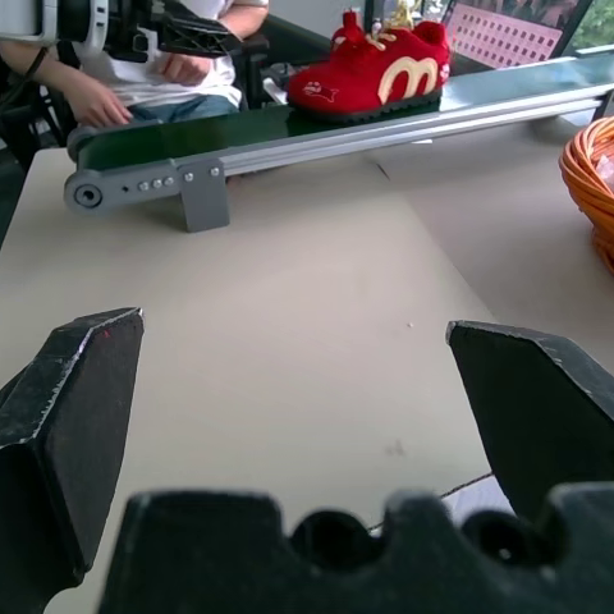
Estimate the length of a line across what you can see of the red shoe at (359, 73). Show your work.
Actual span ~ 14.2 cm
Edge pixels: (292, 78), (449, 68)
Span in pixels = sqrt((449 - 292)**2 + (78 - 68)**2) = 157 px
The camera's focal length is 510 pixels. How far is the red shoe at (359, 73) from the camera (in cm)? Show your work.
Distance from the camera = focal length * actual span / span in pixels = 510 * 14.2 / 157 = 46.1 cm
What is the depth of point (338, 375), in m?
0.301
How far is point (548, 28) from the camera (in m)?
0.668
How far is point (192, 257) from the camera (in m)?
0.420
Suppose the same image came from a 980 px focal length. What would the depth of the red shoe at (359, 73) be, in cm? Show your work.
Distance from the camera = focal length * actual span / span in pixels = 980 * 14.2 / 157 = 88.6 cm
